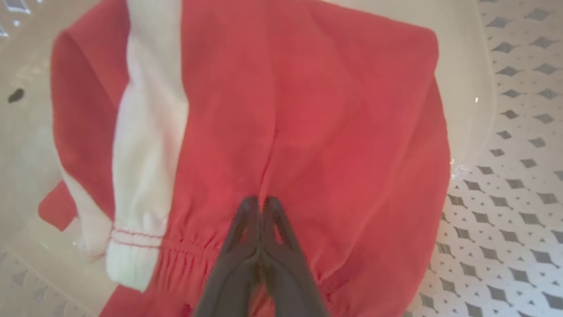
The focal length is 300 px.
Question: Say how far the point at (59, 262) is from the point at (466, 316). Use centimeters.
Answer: About 20.3 centimeters.

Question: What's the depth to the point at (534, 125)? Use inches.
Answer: About 5.1 inches.

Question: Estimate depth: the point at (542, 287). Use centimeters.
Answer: About 12.4 centimeters.

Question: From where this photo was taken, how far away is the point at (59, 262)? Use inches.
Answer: About 5.9 inches.

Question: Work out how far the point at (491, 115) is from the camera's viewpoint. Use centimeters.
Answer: About 14.5 centimeters.

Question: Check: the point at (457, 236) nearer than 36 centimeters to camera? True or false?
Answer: True.

